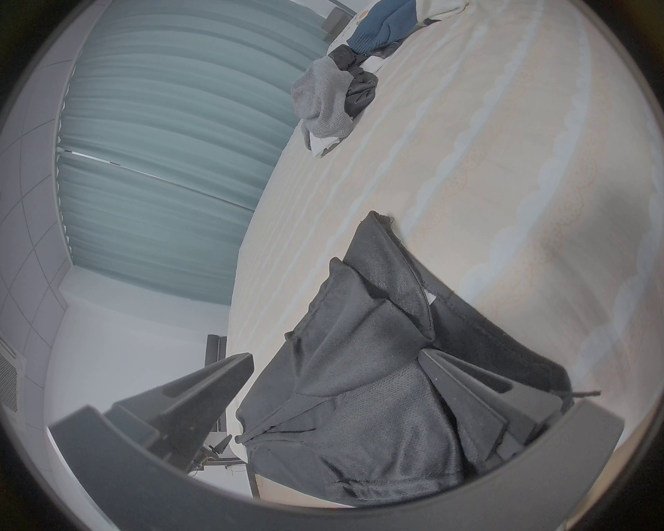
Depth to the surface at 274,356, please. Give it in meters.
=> 0.287m
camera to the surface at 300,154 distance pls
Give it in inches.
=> 21.4in
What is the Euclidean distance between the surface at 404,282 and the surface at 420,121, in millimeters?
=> 176mm
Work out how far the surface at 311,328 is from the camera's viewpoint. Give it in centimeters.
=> 21.1cm
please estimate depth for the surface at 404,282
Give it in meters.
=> 0.129m
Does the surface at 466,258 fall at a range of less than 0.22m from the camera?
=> yep
